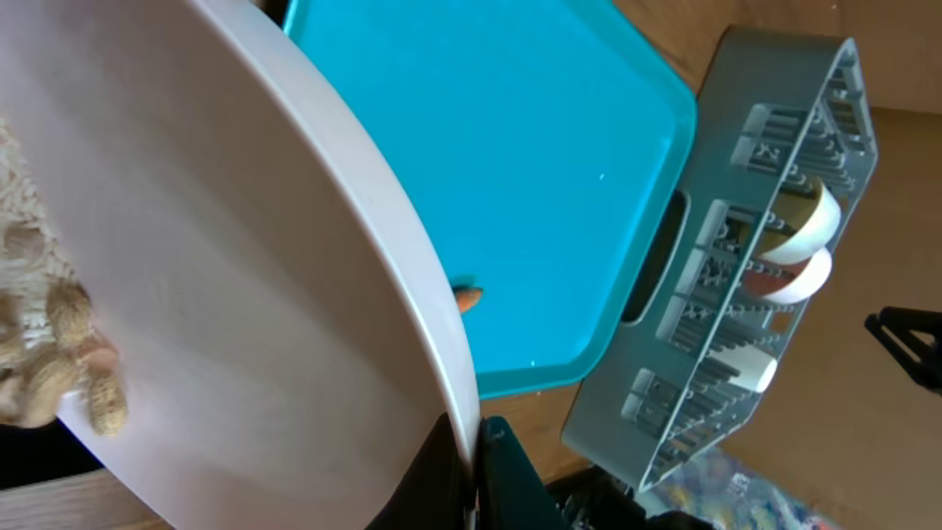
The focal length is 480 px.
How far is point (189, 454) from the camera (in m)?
0.153
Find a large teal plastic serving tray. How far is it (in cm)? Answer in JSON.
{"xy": [524, 109], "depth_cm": 31.6}
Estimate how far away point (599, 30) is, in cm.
33.5
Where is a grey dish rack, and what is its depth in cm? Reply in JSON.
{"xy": [786, 127], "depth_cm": 43.7}
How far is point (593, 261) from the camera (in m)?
0.457
